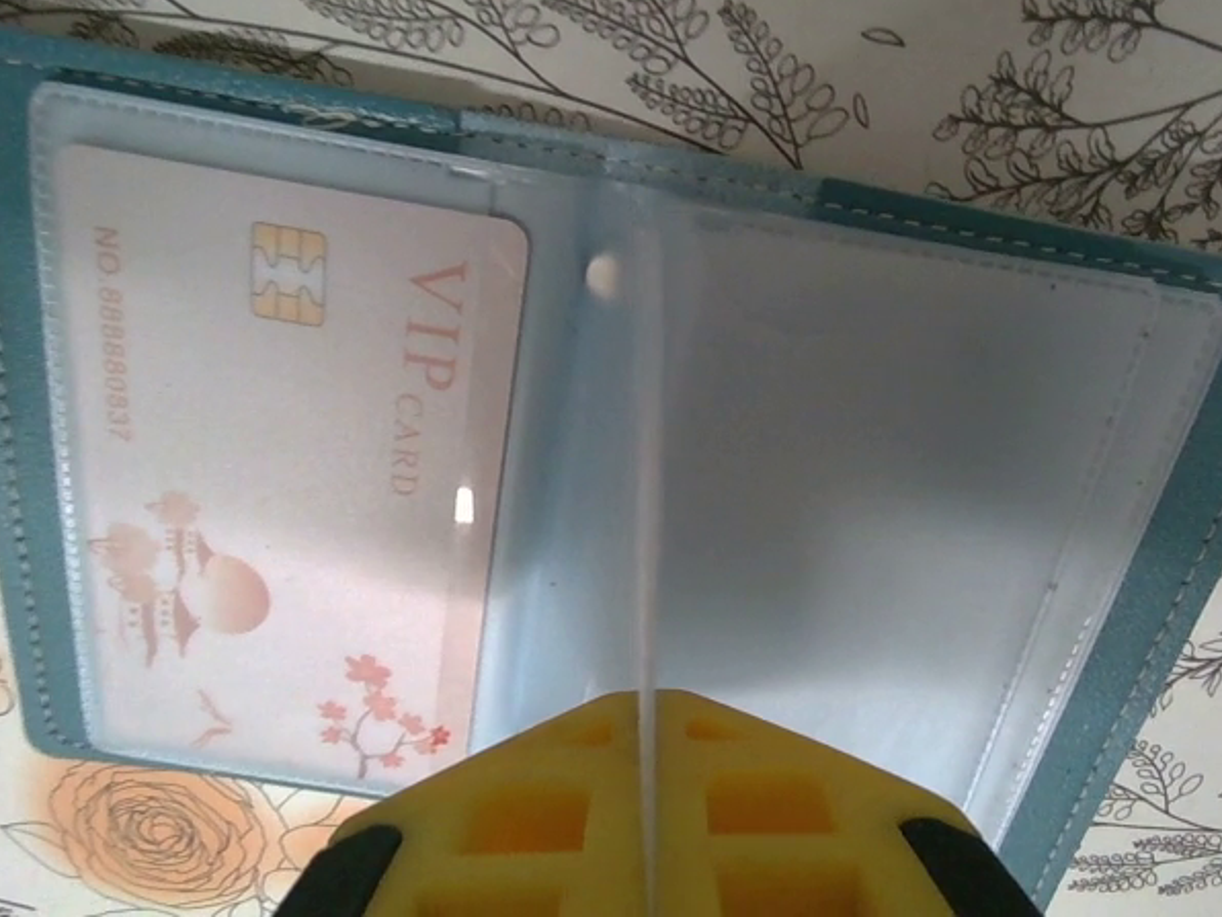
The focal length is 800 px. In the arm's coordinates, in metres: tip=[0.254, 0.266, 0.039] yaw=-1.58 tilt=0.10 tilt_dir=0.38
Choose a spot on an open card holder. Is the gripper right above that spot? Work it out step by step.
Open card holder: at (1, 384)
Where the gripper would land: (650, 620)
Offset right in the image: about -0.084 m
Offset up in the image: about 0.036 m
Image right, in the arm's axes = (cos(yaw), sin(yaw)) = (cos(-1.58), sin(-1.58)) = (-0.009, -1.000)
Image up, in the arm's axes = (-sin(yaw), cos(yaw)) = (1.000, -0.009)
Move = offset right * image right + offset up * image up = -0.084 * (-0.009, -1.000) + 0.036 * (1.000, -0.009) = (0.037, 0.084) m
Target = tip + move = (0.254, 0.266) + (0.037, 0.084) = (0.291, 0.350) m
Distance to move = sqrt(0.037^2 + 0.084^2) = 0.092 m
Lined up (within 0.02 m)? 0.092 >= 0.02, so no
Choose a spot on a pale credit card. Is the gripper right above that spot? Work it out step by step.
Pale credit card: at (283, 487)
Where the gripper would land: (650, 620)
Offset right in the image: about -0.049 m
Offset up in the image: about 0.022 m
Image right, in the arm's axes = (cos(yaw), sin(yaw)) = (cos(-1.58), sin(-1.58)) = (-0.009, -1.000)
Image up, in the arm's axes = (-sin(yaw), cos(yaw)) = (1.000, -0.009)
Move = offset right * image right + offset up * image up = -0.049 * (-0.009, -1.000) + 0.022 * (1.000, -0.009) = (0.022, 0.049) m
Target = tip + move = (0.254, 0.266) + (0.022, 0.049) = (0.276, 0.315) m
Distance to move = sqrt(0.022^2 + 0.049^2) = 0.054 m
Lined up (within 0.02 m)? 0.054 >= 0.02, so no
